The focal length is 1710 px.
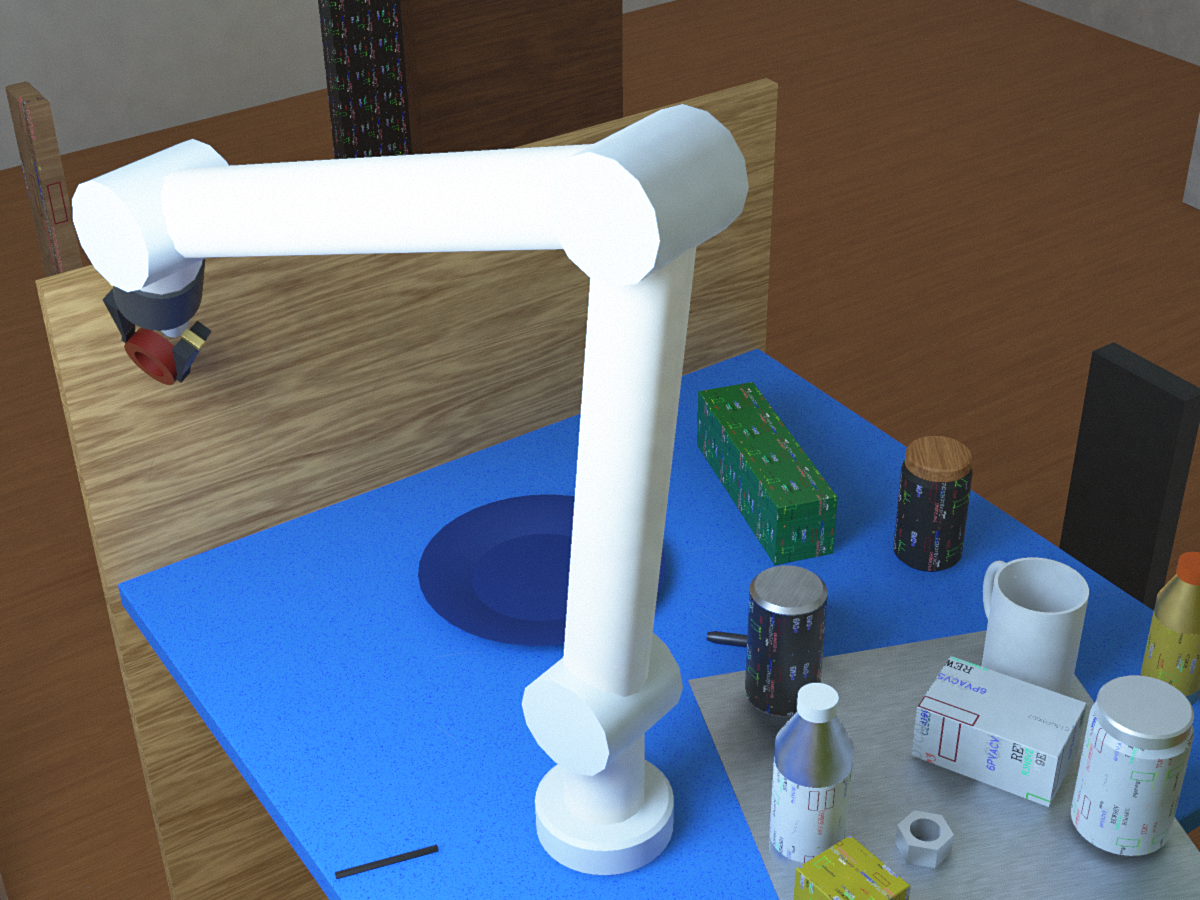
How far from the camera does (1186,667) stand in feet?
4.827

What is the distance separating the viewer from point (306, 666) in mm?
1560

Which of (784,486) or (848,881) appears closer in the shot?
(848,881)

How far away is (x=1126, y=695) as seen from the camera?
4.331 feet

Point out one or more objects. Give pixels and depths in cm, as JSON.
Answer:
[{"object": "plug", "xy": [727, 638], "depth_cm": 157.0}]

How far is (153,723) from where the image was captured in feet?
5.810

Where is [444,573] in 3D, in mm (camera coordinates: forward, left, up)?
(1654, 150, -119)

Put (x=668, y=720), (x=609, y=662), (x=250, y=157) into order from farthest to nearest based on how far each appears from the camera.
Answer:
(x=250, y=157)
(x=668, y=720)
(x=609, y=662)

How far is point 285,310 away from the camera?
163.0 cm

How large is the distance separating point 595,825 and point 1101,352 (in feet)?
5.284

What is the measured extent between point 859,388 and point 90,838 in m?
1.749

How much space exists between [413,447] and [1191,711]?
33.02 inches

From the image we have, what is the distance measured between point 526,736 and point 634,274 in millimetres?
582

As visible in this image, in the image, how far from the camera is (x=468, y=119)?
143.79 inches

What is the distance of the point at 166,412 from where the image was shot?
1.607 meters

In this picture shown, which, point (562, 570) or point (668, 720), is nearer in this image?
point (668, 720)

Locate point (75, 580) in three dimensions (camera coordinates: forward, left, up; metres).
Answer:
(2.970, 0.911, -0.227)

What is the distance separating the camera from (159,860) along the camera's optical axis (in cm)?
242.8
